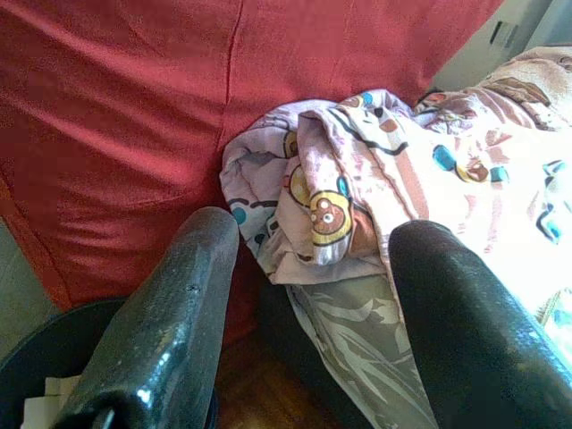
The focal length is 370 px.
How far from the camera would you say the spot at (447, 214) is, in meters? Looks like 0.510 m.
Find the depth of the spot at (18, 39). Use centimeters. It's 29.4 cm away.
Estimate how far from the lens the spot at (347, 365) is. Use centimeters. The depth is 54.9 cm.
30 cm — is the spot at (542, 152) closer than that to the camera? no
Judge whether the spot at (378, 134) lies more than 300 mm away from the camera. yes
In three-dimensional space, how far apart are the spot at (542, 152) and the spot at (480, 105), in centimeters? It comes to 25.0 cm.
